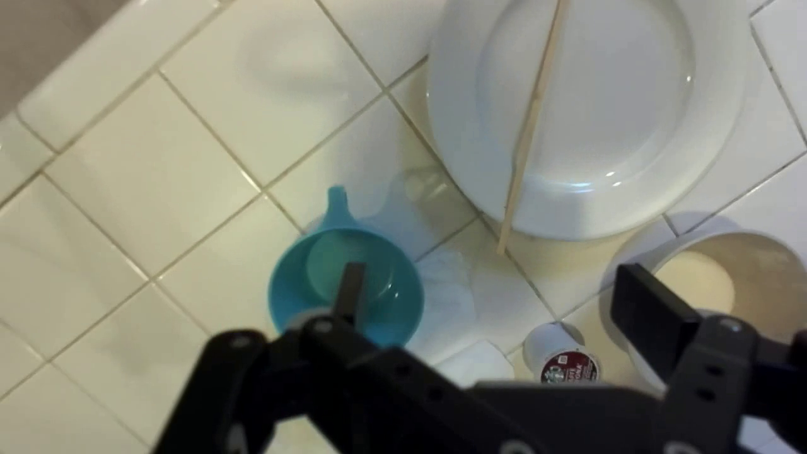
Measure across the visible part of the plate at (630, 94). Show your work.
Physical size ≈ 20.9 cm
Opposite edges: (430, 120), (735, 120)
Apparent size = 735 - 430 = 305 px
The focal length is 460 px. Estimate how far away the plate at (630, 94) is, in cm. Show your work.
Depth = focal length * physical size / apparent size = 460 * 20.9 / 305 = 31.5 cm
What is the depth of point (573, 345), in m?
0.33
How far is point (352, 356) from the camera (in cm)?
9.9
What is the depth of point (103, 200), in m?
0.33
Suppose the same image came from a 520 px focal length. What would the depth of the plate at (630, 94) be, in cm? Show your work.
Depth = focal length * physical size / apparent size = 520 * 20.9 / 305 = 35.6 cm
